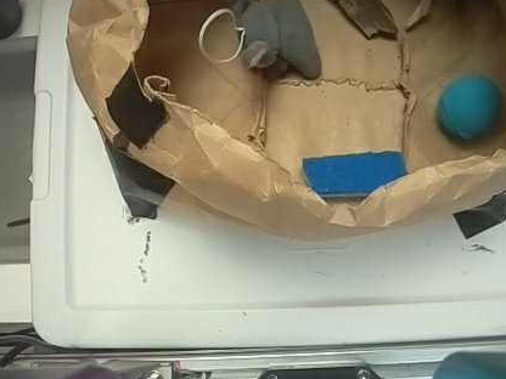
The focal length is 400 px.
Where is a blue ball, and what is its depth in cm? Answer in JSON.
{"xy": [470, 105], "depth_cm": 26.1}
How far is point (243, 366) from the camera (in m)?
0.277
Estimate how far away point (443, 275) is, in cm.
28.1
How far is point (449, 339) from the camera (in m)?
0.278
